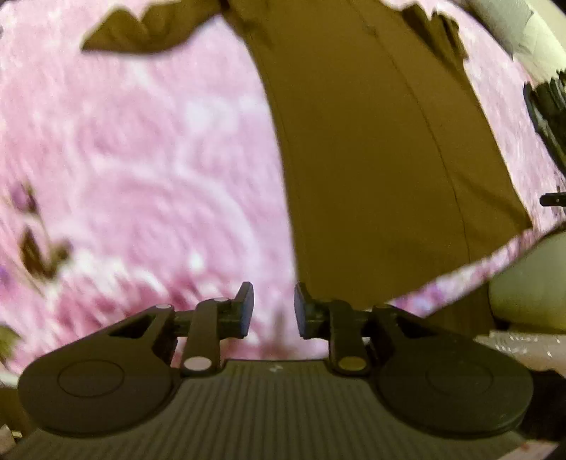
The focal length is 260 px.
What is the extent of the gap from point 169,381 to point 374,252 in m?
0.236

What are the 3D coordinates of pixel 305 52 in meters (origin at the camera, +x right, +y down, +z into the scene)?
(0.032, -0.223, 0.281)

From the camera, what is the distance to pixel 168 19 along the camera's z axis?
0.244 meters

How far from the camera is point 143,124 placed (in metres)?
0.228

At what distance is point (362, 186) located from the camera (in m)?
0.264

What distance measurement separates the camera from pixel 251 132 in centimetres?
24.9

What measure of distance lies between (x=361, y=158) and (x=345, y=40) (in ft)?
0.649

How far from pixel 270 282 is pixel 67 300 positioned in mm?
200

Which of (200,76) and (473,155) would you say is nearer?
(200,76)

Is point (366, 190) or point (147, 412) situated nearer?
point (147, 412)

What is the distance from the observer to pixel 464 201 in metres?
0.298

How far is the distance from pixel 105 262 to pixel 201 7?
0.353 meters

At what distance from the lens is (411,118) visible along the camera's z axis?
30.1 centimetres

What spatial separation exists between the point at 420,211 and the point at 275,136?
185 mm

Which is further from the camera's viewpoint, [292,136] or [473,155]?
[473,155]

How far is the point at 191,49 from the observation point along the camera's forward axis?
0.254 m

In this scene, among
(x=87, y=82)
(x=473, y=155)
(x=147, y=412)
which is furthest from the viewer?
(x=473, y=155)

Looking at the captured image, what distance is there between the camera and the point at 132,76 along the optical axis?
0.233m

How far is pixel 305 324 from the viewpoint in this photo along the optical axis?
97 mm

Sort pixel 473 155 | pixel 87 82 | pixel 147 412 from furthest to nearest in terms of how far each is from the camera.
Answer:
1. pixel 473 155
2. pixel 87 82
3. pixel 147 412

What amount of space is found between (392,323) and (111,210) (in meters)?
0.238

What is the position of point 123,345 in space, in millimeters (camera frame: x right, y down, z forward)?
(-45, 34, 61)

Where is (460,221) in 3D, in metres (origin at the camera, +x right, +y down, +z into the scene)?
(0.240, -0.008, 0.290)
